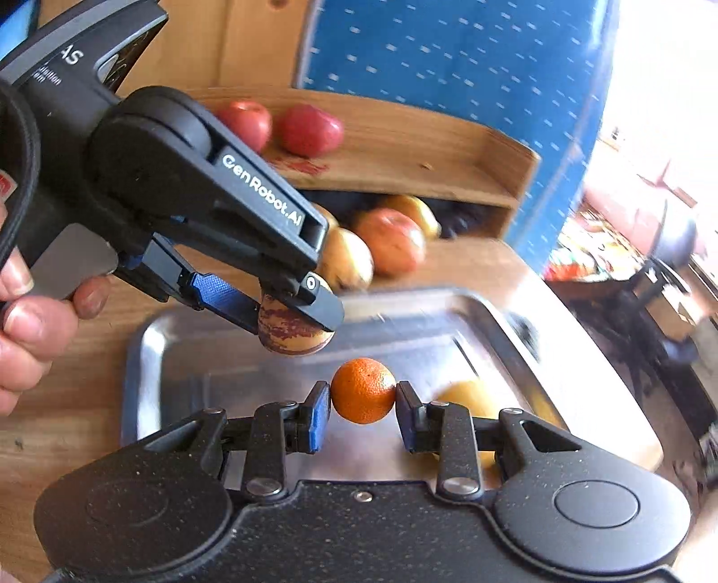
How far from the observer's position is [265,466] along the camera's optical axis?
6.3cm

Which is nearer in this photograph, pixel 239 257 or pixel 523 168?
pixel 239 257

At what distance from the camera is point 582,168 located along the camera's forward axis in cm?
43.3

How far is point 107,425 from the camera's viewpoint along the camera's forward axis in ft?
0.50

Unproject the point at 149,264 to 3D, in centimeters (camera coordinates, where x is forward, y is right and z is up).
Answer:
(13.9, -10.6, 2.2)

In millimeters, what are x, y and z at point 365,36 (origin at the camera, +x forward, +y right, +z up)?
(292, 2, 319)

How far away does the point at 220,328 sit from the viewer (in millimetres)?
229

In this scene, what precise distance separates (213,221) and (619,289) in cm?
203.1

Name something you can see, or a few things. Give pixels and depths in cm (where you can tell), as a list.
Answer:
- small orange (364, 390): 12.7 cm
- blue patterned cloth (449, 54): 33.2 cm
- yellow fruit (471, 397): 17.2 cm
- two-level wooden shelf (449, 153): 43.5 cm
- wooden table (59, 426)
- tray (148, 345): 19.3 cm

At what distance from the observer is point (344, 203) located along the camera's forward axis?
0.35 metres

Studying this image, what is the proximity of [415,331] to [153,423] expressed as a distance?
0.21 m

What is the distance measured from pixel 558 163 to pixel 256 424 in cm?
56.5

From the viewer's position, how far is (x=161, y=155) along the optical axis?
69 millimetres

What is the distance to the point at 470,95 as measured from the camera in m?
0.39

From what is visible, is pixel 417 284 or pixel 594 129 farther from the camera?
pixel 594 129

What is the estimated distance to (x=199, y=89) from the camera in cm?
28.0

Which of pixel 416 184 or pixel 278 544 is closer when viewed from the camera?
pixel 278 544

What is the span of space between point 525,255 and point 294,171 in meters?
0.47
